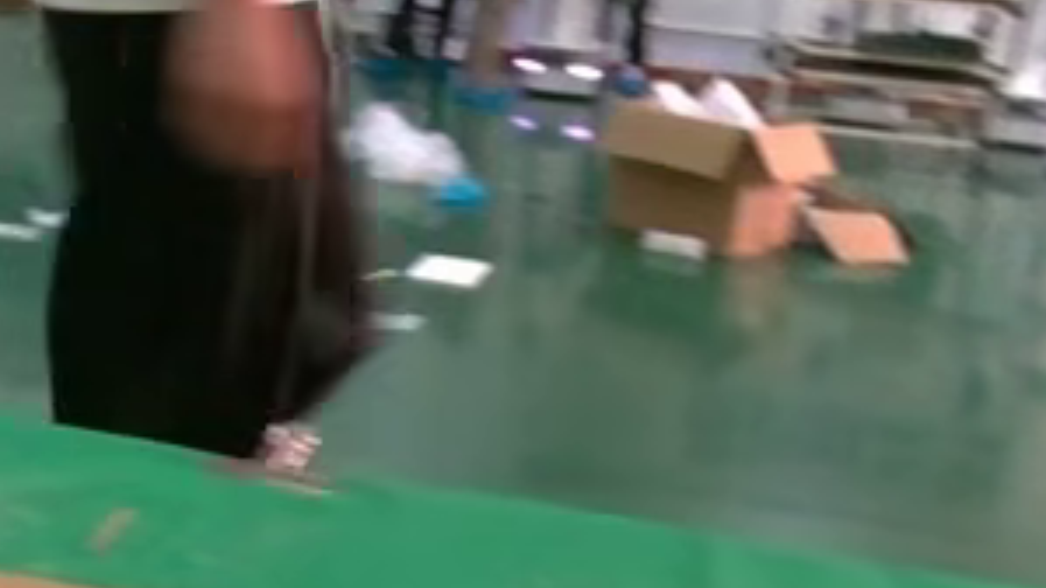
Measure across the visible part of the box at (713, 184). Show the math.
True size ≈ 55.9 cm
Edges: (612, 170), (799, 196)
Size in pixels = √((799 − 612)² + (196 − 170)²) = 189 px
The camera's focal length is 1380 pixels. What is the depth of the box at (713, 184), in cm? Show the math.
Distance = focal length × true size / size in pixels = 1380 × 55.9 / 189 = 408.2 cm
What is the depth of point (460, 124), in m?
5.260
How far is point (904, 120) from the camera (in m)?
5.387
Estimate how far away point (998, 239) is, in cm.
443.9
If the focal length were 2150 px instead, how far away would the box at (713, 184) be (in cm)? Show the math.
Distance = focal length × true size / size in pixels = 2150 × 55.9 / 189 = 635.9 cm
